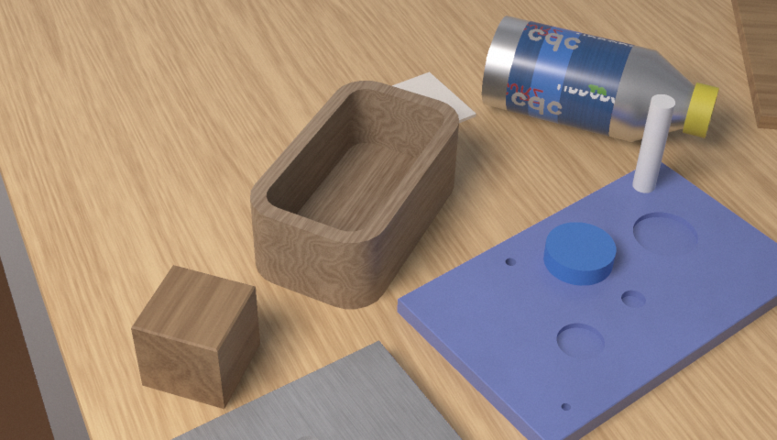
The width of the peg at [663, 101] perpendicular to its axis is 1.3 centimetres.
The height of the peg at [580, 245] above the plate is 1.1 centimetres.
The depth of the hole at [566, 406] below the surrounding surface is 0.3 centimetres.
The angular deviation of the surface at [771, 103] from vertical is 90°.
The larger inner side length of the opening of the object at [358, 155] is 10.9 centimetres.
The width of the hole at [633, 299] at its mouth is 1.2 centimetres.
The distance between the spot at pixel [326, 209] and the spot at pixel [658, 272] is 17.8 centimetres.
